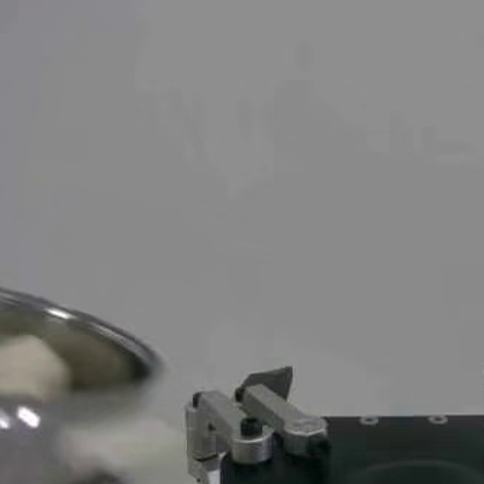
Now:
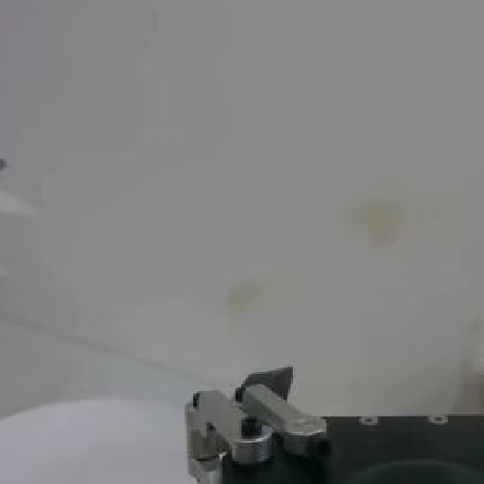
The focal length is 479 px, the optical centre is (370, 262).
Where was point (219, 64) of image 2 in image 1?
[402, 208]
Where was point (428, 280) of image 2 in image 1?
out of view
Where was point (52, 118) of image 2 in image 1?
[231, 280]
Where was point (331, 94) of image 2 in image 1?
out of view
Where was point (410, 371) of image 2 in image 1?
out of view
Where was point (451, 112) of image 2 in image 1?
out of view
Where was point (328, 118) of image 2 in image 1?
out of view
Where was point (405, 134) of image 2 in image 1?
out of view
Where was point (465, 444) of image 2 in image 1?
on the gripper
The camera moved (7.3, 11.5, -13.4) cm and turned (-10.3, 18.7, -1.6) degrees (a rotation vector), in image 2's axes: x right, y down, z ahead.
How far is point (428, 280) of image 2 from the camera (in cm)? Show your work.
Match in image 1: out of view, so can't triangulate
Depth ≈ 77.3 cm
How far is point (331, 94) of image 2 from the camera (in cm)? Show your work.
Match in image 1: out of view, so can't triangulate
Depth ≈ 72.5 cm
